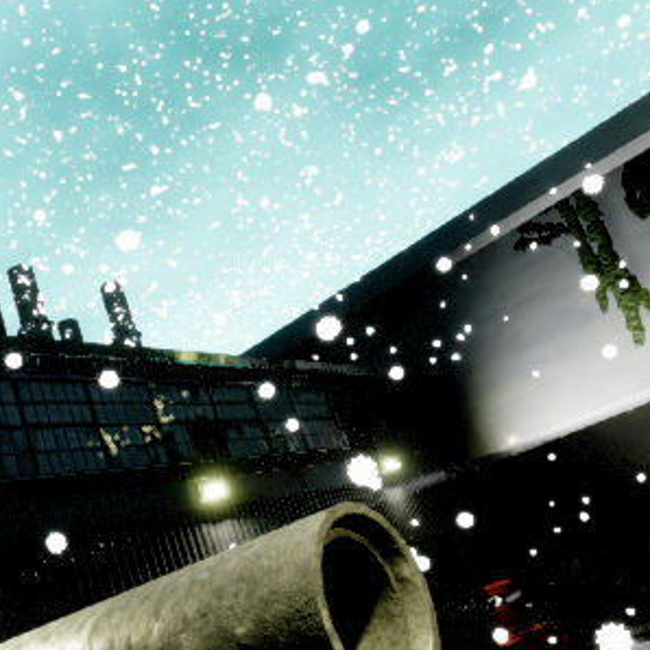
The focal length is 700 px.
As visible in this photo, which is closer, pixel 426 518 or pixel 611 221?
pixel 426 518

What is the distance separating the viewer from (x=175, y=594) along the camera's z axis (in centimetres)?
371

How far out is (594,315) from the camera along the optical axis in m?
17.8

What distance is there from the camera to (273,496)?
11907mm

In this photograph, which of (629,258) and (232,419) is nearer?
(232,419)

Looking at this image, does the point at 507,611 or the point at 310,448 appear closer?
the point at 310,448

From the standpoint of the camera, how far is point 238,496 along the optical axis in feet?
36.6

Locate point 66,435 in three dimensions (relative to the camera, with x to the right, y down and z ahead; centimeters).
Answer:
(-357, 154, 912)

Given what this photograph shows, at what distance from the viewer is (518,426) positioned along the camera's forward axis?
18.4m

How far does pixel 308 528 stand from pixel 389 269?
1652 centimetres

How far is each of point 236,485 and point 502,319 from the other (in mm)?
10042

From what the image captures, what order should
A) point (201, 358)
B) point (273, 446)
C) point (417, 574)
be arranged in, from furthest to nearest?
point (273, 446), point (201, 358), point (417, 574)

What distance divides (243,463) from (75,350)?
3.58m

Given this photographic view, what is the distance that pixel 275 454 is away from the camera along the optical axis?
41.5ft

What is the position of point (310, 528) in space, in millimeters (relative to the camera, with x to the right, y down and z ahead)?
(-75, 1029, 3381)

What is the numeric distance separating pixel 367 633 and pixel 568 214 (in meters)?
16.0

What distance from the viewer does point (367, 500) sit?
47.1 feet

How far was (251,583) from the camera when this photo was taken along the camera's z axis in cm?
334

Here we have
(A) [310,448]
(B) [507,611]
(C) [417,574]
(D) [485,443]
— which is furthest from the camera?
(D) [485,443]

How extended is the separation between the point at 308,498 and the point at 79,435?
4927 mm

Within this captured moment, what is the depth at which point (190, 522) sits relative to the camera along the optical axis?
32.8ft

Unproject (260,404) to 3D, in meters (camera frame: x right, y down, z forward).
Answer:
(-1.26, 1.59, 13.22)

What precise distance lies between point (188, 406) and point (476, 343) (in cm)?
992
